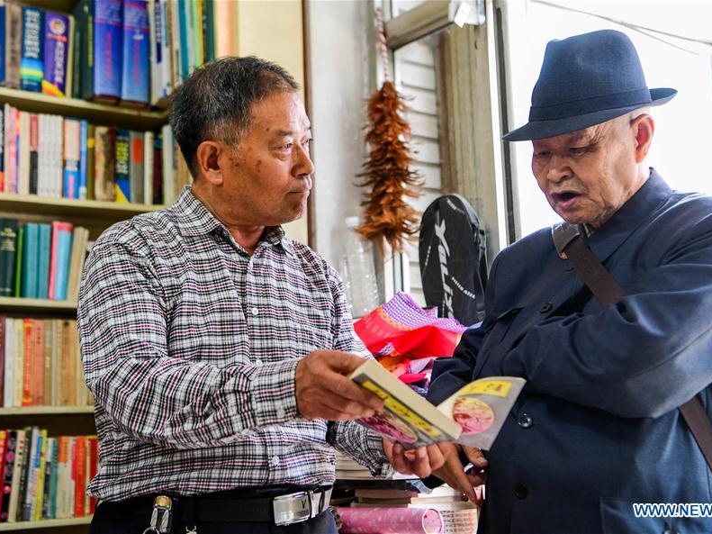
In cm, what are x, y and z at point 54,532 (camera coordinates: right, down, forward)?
(-111, 98, 322)

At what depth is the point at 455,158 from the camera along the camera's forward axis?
9.59ft

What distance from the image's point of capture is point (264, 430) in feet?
5.15

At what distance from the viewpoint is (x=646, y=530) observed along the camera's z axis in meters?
1.29

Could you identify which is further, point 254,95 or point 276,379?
point 254,95

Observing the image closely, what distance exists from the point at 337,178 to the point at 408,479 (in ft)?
4.08

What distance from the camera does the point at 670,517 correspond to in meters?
1.30

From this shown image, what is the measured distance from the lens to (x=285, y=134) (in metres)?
1.76

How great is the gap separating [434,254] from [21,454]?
1591mm

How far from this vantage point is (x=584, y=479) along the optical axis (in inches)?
52.9

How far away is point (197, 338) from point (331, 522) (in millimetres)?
460

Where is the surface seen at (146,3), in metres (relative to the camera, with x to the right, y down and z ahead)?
(-0.81, -1.02, 3.36)

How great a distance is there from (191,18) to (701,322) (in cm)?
227

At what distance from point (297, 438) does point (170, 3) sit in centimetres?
212

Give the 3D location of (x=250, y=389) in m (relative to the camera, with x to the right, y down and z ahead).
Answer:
(-0.16, 0.19, 1.36)

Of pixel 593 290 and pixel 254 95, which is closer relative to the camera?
pixel 593 290

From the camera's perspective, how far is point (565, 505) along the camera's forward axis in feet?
4.46

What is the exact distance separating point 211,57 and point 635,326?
202 cm

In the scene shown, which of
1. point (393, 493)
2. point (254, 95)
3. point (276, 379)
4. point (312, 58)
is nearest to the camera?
point (276, 379)

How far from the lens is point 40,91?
10.6ft

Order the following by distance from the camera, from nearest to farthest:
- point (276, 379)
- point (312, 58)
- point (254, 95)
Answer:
point (276, 379) < point (254, 95) < point (312, 58)

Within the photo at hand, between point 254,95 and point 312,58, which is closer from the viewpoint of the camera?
point 254,95

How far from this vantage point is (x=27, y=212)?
3.32 meters
